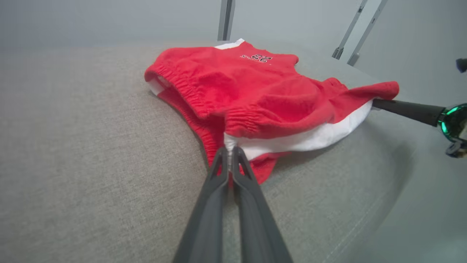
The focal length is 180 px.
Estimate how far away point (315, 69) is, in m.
0.400
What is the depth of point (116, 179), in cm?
13.5
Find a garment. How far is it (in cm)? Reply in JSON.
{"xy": [286, 101], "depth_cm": 17.4}
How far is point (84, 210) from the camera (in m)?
0.117
